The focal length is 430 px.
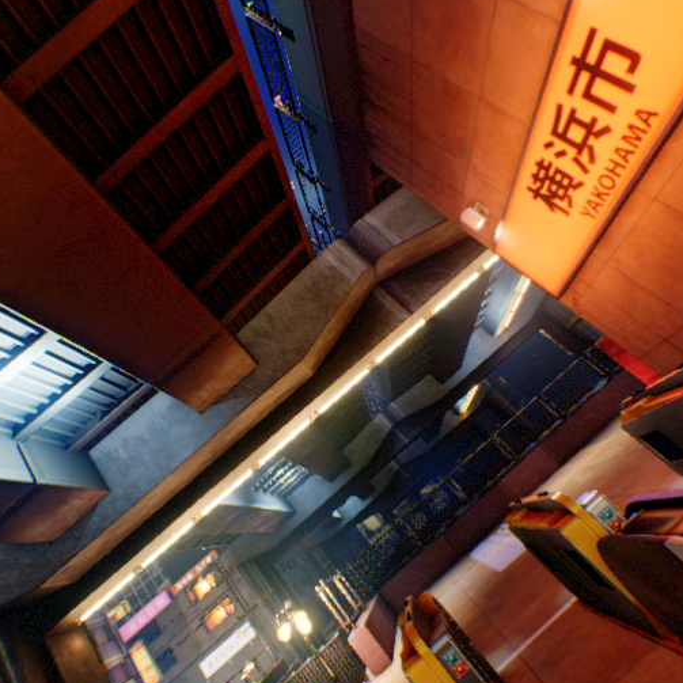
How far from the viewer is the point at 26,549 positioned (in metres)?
10.9

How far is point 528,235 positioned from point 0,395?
1123cm

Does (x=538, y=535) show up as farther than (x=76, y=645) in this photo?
No

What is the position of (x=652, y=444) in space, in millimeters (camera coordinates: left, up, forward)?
(-3725, -1278, 5518)

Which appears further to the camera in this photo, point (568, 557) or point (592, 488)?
point (592, 488)

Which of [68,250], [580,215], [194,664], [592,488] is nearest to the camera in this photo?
[68,250]

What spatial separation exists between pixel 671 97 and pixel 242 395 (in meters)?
10.0

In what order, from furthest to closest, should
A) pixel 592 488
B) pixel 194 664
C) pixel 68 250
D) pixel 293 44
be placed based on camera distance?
pixel 194 664 > pixel 293 44 > pixel 592 488 > pixel 68 250

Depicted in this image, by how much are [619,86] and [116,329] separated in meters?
8.09

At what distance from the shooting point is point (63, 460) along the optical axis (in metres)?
10.4

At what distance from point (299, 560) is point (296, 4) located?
5978 centimetres

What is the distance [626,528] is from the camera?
2789 mm

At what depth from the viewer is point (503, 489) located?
1503cm

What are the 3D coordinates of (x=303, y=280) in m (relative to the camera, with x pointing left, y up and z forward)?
(1.18, 1.76, 13.04)

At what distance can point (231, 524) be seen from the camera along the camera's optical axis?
22.1 meters

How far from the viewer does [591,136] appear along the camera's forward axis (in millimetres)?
6195

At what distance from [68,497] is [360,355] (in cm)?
887

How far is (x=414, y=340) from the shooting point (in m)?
26.0

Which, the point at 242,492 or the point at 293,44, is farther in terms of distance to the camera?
the point at 242,492

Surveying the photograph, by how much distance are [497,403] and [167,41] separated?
58142mm

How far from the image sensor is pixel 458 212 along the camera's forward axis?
10019mm

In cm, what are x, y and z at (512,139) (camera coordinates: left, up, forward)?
(-268, 318, 750)

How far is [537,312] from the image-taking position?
119 ft
